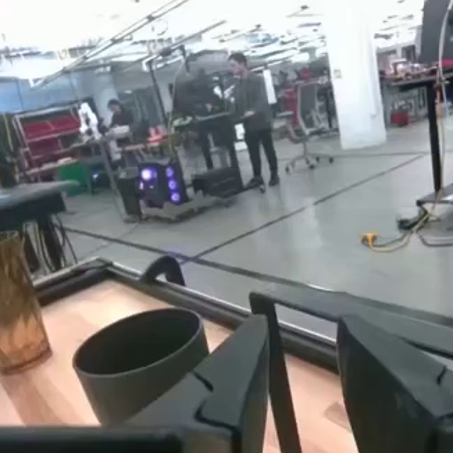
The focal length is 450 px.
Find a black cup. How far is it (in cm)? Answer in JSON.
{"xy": [147, 349], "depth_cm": 30.5}
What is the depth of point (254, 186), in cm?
541.5
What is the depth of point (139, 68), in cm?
507.8
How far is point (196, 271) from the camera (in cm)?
330.8
